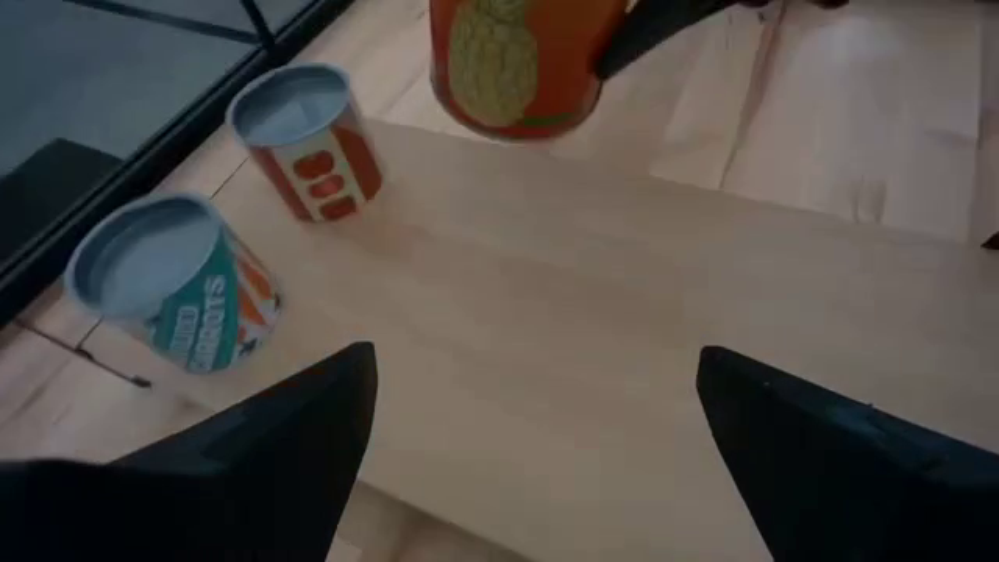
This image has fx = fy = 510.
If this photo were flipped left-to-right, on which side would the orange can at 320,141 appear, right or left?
right

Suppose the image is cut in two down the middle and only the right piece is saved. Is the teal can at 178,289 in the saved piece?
no

